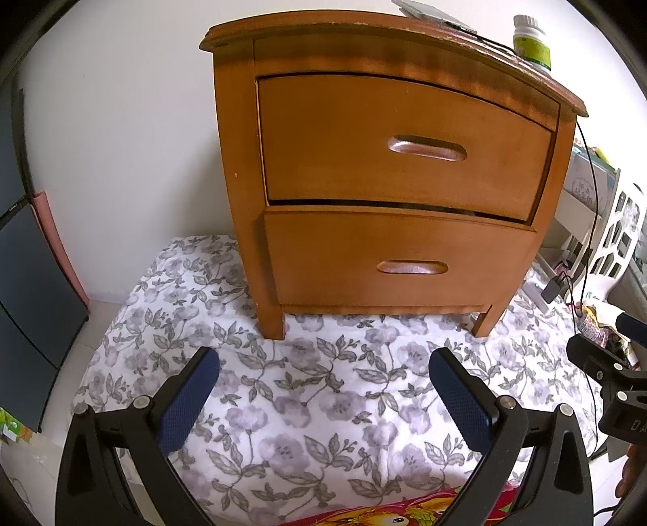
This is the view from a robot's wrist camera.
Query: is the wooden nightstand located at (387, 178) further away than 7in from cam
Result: Yes.
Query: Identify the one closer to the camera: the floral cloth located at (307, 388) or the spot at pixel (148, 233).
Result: The floral cloth located at (307, 388).
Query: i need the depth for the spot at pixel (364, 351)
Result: 16.8in.
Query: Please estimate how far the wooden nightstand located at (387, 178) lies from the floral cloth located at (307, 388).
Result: 13.0in.
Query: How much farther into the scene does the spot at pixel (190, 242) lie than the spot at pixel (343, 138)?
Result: 18.7in.
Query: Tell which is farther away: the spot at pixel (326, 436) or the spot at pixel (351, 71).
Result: The spot at pixel (326, 436).
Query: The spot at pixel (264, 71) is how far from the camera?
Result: 7.0in.
